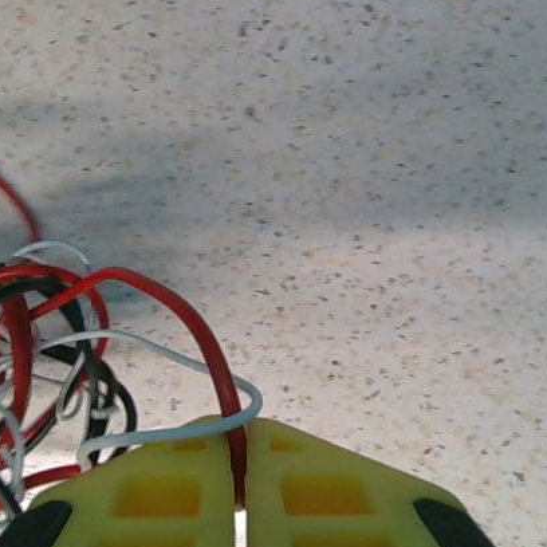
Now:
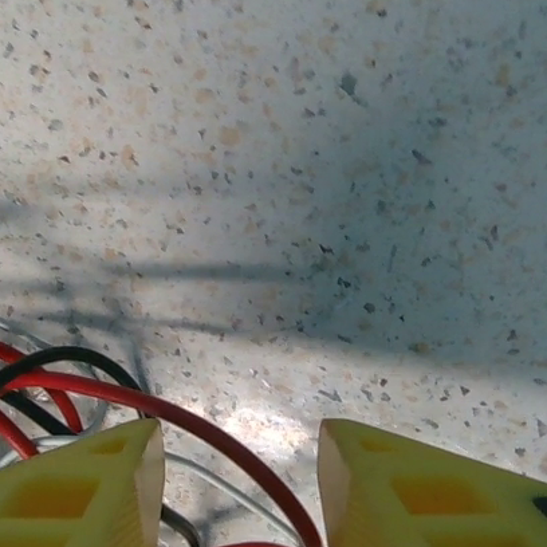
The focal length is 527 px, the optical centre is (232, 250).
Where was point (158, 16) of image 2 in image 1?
[141, 84]
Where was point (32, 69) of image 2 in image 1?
[64, 118]
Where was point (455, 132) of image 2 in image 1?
[308, 131]
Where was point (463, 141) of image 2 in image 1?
[313, 136]
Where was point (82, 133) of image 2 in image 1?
[97, 153]
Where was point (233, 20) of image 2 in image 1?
[184, 84]
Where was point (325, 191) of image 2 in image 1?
[244, 170]
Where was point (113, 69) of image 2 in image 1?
[115, 114]
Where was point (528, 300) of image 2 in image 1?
[361, 217]
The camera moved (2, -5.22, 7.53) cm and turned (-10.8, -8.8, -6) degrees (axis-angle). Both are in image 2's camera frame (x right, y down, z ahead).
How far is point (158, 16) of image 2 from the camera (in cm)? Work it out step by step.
In image 1: (141, 84)
Lens distortion: small
With the camera's turn undone = (141, 84) rotated by (10.8, 8.8, 6) degrees = (243, -36)
Shift in x = 243 - 158 = 85 px
Pixels from centre = 243 - 232 = 11 px
Depth = (focal length · move right - pixels from centre · move ahead) / shift = (527 · 2 - 11 · 7.53) / 85 = (1054 - 82.83) / 85 = 971.17 / 85 = 11.4 cm
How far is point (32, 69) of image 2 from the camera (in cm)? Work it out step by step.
In image 1: (64, 118)
Lens distortion: small
With the camera's turn undone = (64, 118) rotated by (10.8, 8.8, 6) degrees = (162, -1)
Shift in x = 162 - 32 = 130 px
Pixels from centre = 162 - 232 = -70 px
Depth = (focal length · move right - pixels from centre · move ahead) / shift = (527 · 2 - (-70) · 7.53) / 130 = (1054 - (-527.1)) / 130 = 1581.1 / 130 = 12.2 cm
